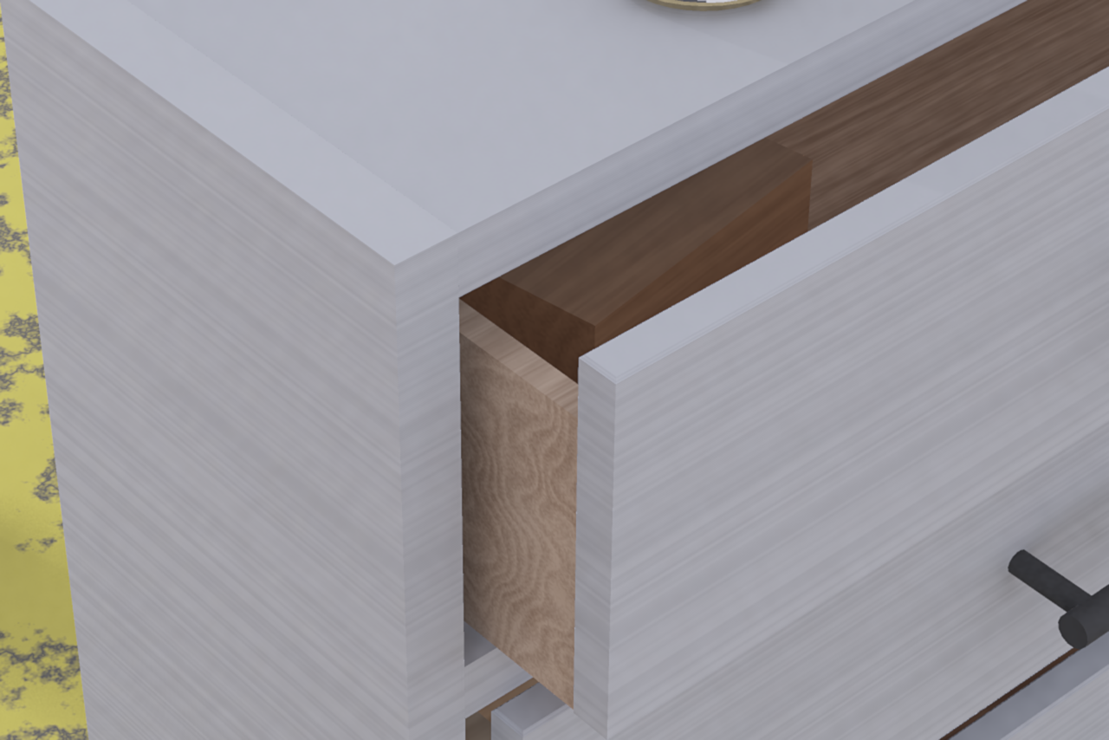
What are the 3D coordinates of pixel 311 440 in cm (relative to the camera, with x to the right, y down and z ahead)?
(-5.7, 1.7, 75.2)

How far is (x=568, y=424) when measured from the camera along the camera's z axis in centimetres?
71.6

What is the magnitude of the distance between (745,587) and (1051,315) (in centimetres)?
10.8

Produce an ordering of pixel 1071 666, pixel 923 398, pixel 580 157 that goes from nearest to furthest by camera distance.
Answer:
pixel 580 157 → pixel 923 398 → pixel 1071 666

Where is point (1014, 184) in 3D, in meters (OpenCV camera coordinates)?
(0.109, -0.044, 0.760)

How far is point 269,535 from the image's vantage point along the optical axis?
0.790 meters

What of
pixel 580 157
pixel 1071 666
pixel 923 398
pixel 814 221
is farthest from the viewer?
pixel 1071 666

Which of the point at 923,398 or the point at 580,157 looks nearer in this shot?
the point at 580,157

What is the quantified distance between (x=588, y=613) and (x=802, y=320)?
0.084m

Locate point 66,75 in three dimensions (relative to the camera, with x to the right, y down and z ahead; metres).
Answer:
(-0.117, -0.071, 0.770)

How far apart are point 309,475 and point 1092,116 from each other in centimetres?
20.6

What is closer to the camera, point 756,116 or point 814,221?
point 756,116

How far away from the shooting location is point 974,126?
0.955 m

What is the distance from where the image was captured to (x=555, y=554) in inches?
29.31

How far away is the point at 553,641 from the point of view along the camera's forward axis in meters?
0.763

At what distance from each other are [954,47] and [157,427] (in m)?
0.306

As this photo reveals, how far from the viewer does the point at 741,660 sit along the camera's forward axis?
844 mm

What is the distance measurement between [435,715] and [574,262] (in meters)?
0.116

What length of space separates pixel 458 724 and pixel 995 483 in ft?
0.503

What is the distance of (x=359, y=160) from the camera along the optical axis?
0.718 meters

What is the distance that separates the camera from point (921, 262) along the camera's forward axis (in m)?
0.749

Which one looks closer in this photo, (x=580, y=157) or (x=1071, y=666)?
(x=580, y=157)

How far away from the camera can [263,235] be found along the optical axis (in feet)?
2.385
